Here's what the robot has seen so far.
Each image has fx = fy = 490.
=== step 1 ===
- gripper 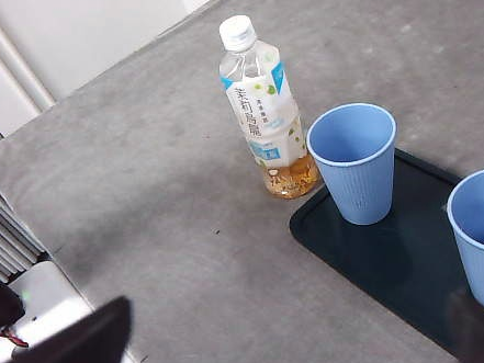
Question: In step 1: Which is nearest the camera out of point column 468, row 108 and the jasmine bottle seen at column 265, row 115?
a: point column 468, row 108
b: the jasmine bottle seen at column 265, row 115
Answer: b

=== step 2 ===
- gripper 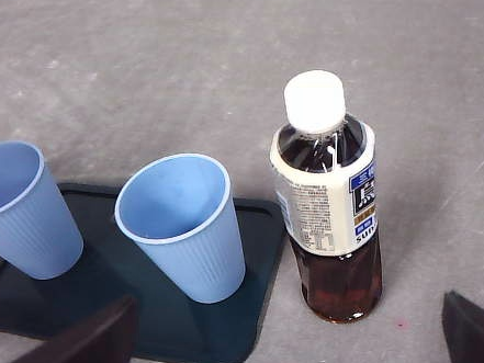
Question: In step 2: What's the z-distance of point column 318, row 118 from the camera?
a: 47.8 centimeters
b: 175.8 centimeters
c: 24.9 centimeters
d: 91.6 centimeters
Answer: c

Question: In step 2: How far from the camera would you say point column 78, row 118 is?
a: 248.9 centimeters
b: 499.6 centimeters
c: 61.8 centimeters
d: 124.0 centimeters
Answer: c

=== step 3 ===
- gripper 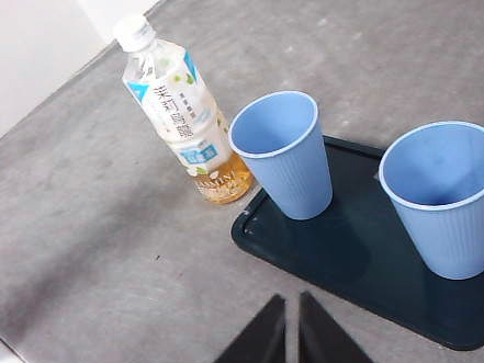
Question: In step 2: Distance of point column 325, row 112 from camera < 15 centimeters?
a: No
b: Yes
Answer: a

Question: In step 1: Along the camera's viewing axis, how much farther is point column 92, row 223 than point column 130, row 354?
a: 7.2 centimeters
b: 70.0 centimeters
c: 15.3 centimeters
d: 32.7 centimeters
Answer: c

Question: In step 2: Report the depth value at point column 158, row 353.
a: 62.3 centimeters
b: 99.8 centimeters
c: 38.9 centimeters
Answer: c

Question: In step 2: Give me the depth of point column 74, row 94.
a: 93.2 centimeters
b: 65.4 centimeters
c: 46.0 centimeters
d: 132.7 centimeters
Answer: b

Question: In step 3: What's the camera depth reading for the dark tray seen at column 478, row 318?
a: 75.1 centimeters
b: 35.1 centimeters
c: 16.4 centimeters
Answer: b

